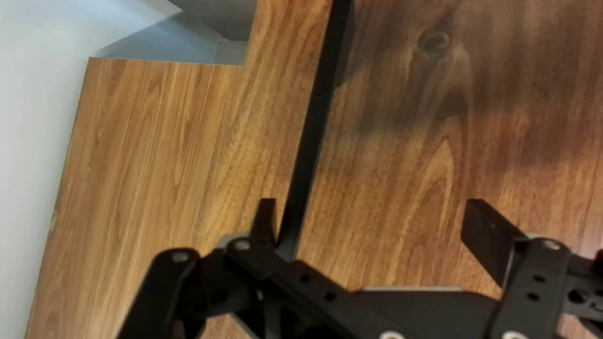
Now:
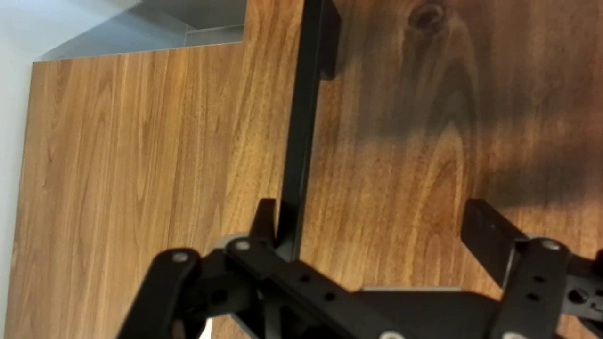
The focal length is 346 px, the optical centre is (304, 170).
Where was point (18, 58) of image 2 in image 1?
[77, 52]
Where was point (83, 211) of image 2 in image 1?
[123, 189]
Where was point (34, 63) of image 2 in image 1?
[90, 58]
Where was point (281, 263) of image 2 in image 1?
on the gripper
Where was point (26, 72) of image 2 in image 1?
[82, 64]
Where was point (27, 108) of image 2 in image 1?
[79, 95]
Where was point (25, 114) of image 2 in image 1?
[77, 100]
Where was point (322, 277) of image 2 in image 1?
on the gripper
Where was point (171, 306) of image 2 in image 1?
on the gripper
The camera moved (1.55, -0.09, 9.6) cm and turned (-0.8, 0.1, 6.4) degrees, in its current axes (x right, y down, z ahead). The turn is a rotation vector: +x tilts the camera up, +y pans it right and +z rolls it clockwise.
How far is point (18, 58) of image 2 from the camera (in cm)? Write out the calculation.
Match in image 1: (77, 52)
Lens distortion: small
Without the rotation = (77, 52) rotated by (0.8, -0.1, -6.4) degrees = (63, 73)
Parallax in x = 63 - 18 = 45 px
Pixels from centre = 63 - 304 = -241 px
Depth = (focal length * move right - pixels from centre * move ahead) / parallax = (346 * 1.55 - (-241) * 9.6) / 45 = (536.3 - (-2313.6)) / 45 = 2849.9 / 45 = 63.3 cm
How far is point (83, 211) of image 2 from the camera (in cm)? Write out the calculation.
Match in image 1: (123, 189)
Lens distortion: small
Without the rotation = (123, 189) rotated by (0.8, -0.1, -6.4) degrees = (125, 204)
Parallax in x = 125 - 83 = 42 px
Pixels from centre = 125 - 304 = -179 px
Depth = (focal length * move right - pixels from centre * move ahead) / parallax = (346 * 1.55 - (-179) * 9.6) / 42 = (536.3 - (-1718.4)) / 42 = 2254.7 / 42 = 53.7 cm
